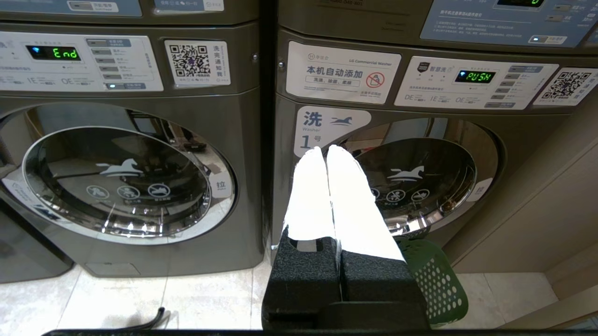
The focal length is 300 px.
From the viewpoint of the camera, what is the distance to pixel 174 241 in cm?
95.9

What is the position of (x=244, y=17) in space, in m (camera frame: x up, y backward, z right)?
(0.234, -0.487, -0.085)

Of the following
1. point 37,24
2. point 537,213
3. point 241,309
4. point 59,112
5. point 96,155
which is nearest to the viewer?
point 37,24

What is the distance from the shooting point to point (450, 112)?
1.962 feet

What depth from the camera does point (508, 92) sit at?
56.7cm

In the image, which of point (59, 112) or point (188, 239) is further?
point (188, 239)

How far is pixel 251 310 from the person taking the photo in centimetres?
113.0

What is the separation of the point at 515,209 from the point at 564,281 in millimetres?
658

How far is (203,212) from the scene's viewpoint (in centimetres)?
86.7

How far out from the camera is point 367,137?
653 millimetres

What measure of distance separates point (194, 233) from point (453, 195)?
76.2cm

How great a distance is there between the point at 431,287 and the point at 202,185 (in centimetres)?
84.3

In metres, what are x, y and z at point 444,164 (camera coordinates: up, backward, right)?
(0.002, -0.751, 0.360)

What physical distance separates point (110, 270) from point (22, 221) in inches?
12.31

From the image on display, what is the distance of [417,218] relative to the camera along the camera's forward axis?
912mm

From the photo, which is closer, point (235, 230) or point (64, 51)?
point (64, 51)

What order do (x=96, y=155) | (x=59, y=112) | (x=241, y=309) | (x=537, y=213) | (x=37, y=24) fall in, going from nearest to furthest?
1. (x=37, y=24)
2. (x=59, y=112)
3. (x=96, y=155)
4. (x=537, y=213)
5. (x=241, y=309)

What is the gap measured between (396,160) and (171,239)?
2.268 ft

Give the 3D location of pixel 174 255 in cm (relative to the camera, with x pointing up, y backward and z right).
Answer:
(-30.6, -103.1, -42.0)

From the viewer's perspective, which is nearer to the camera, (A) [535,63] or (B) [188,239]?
(A) [535,63]

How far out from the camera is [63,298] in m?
1.102

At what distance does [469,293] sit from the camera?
1245 mm

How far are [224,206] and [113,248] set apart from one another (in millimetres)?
423
